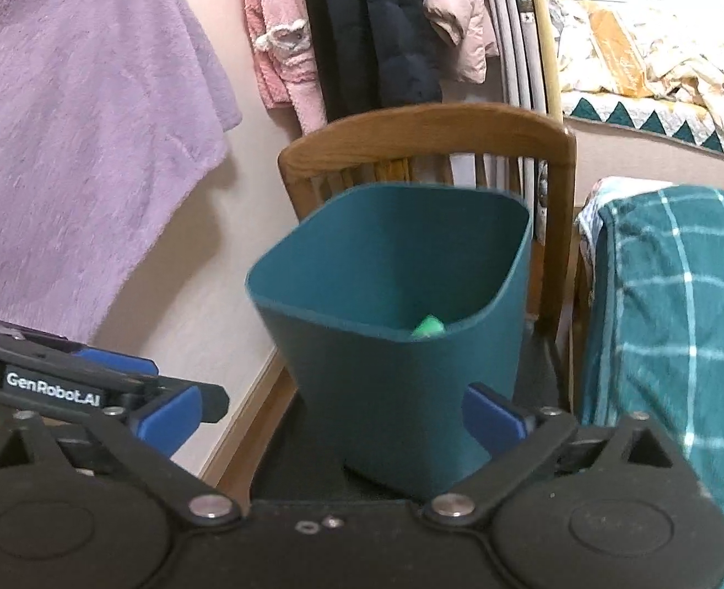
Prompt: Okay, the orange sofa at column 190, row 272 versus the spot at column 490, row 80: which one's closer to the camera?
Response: Not in the image

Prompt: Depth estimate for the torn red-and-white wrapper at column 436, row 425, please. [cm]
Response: Torn red-and-white wrapper not visible

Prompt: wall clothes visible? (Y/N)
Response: Y

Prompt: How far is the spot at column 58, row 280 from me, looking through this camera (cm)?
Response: 46.7

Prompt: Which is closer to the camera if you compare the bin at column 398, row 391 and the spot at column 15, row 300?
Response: bin at column 398, row 391

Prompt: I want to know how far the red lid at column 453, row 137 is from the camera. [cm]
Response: Not in frame

